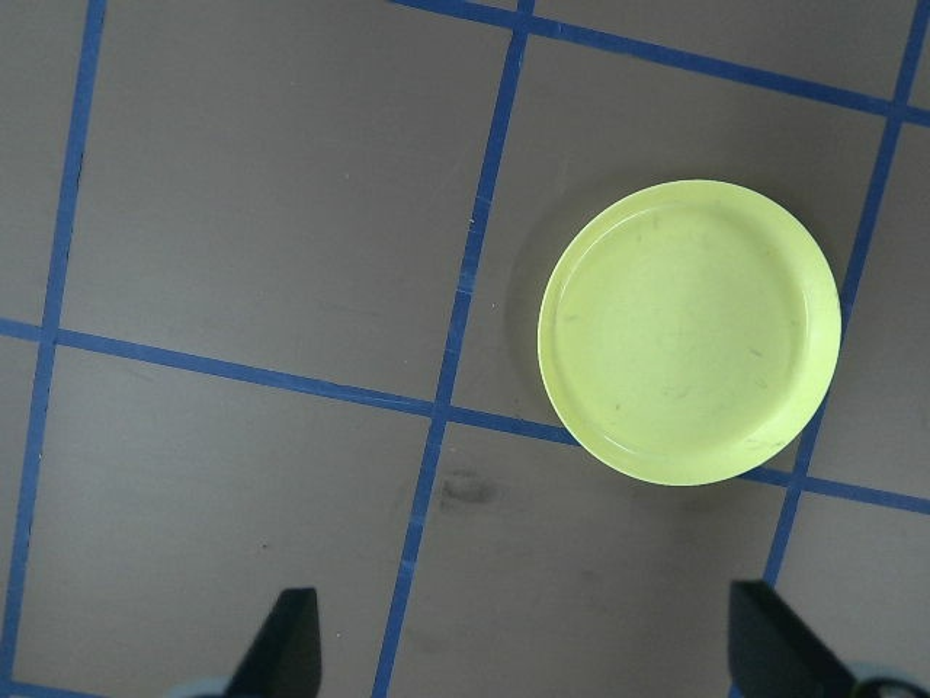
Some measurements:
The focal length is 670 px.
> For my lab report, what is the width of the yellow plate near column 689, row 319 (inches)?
About 7.3 in across.
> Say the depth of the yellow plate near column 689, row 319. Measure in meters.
Around 0.418 m.
